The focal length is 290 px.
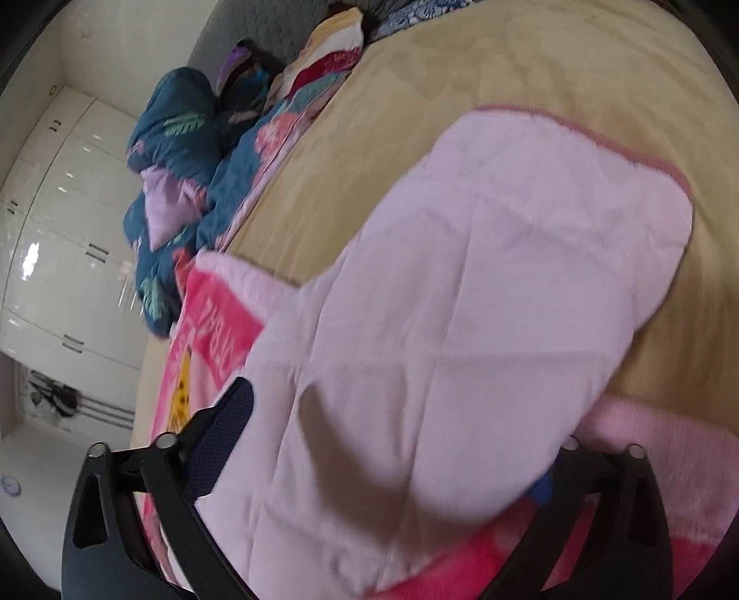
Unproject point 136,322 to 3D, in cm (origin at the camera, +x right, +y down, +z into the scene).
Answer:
(-199.6, 17.2, 184.2)

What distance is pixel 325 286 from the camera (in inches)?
5.99

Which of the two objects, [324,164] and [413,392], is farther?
[324,164]

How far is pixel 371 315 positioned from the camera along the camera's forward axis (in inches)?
4.55

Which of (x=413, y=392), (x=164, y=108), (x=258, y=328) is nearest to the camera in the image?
(x=413, y=392)

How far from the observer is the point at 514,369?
0.072 meters

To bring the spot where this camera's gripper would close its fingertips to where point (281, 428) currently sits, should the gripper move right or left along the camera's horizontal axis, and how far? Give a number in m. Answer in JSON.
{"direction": "left", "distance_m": 0.041}

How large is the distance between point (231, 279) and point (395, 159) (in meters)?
0.256

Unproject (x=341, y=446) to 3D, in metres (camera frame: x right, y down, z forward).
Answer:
(-0.010, 0.054, 0.097)

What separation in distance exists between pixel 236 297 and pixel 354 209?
177 millimetres

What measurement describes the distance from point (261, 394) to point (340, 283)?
7.5 centimetres

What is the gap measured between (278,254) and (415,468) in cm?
26.0

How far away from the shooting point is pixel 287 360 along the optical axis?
5.65 inches

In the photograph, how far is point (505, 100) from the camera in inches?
5.96

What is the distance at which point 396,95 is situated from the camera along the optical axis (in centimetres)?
26.3

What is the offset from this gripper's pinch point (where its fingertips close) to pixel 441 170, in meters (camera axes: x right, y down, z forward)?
(0.037, -0.104, 0.000)

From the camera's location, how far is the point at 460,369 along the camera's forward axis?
82 millimetres

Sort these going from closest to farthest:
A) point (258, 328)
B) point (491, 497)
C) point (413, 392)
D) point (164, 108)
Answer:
point (491, 497) < point (413, 392) < point (258, 328) < point (164, 108)

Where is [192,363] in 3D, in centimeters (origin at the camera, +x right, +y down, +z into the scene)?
(-22.5, 7.8, 30.9)

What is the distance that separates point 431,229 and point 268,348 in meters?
0.113

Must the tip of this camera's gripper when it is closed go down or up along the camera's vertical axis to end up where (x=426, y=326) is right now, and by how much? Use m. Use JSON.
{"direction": "up", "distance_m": 0.028}

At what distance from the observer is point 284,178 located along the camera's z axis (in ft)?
1.272

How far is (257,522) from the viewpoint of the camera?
9.8cm

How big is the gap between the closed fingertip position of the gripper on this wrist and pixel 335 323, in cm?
3.1

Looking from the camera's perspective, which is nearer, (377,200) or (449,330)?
(449,330)

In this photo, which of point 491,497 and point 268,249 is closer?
point 491,497

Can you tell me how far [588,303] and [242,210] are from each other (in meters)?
0.513
